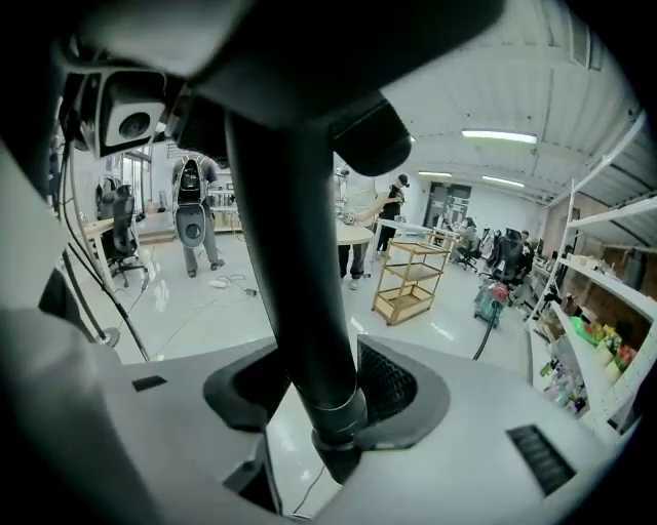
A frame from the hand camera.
**Depth-wise, point 243,257 or point 211,285: which comes first?**
Point 211,285

**Depth estimate for point 459,248, please.**
3.13 meters

**distance from point 459,248 to point 424,309?**
2.86 meters

**Of point 464,231 and point 406,324, which one is farther from the camera?**
Point 464,231

**Find the real distance, not the image one, between point 406,324 and point 243,257.**
2.33 meters

**depth of point 217,278**
1.64 meters

**Camera distance of point 424,309?**
1.50 meters

**How far are point 211,285 and point 464,231 from each other?**
4.87 meters

